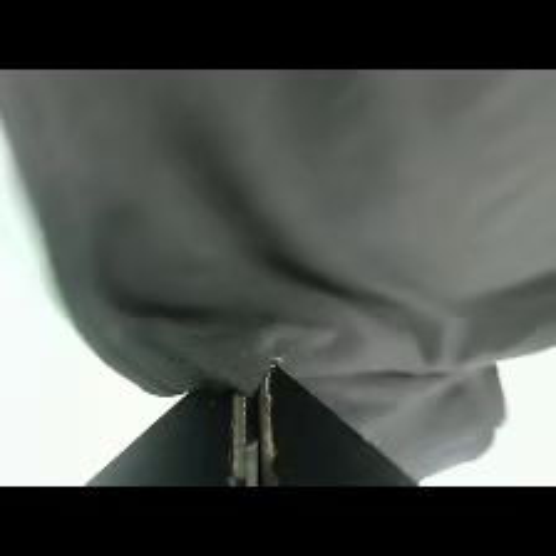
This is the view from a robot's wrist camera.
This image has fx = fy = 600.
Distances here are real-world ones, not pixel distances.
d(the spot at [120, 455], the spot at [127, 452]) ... 0.2 cm
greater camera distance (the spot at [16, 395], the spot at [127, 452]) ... the spot at [16, 395]
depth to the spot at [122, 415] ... 18.6 cm
